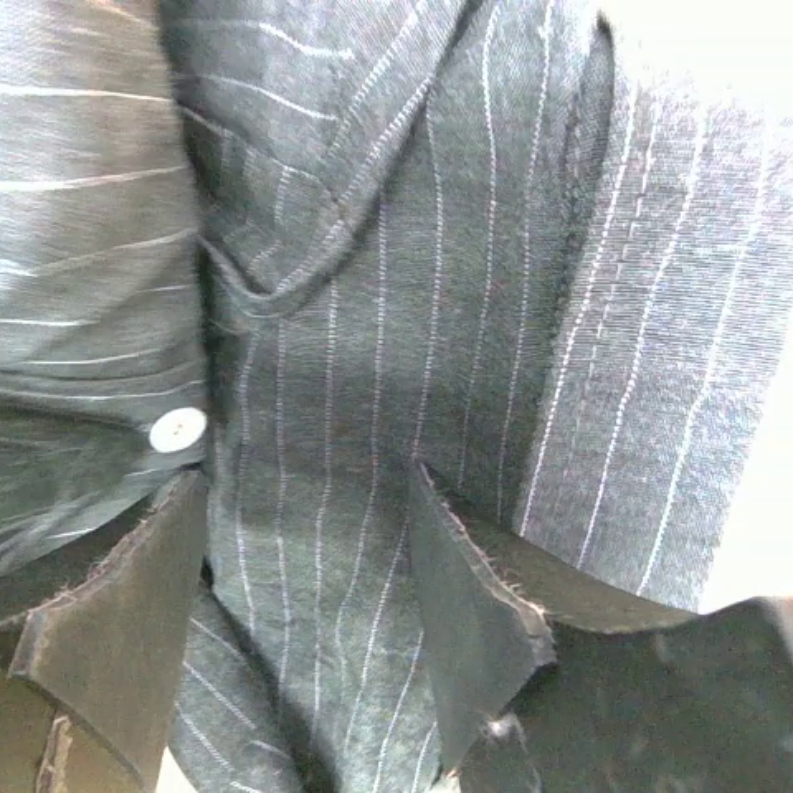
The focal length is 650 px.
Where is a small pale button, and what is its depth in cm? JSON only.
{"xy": [179, 430], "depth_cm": 14.3}
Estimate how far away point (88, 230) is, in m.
0.110
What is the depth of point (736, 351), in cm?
10.6
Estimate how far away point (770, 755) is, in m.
0.032
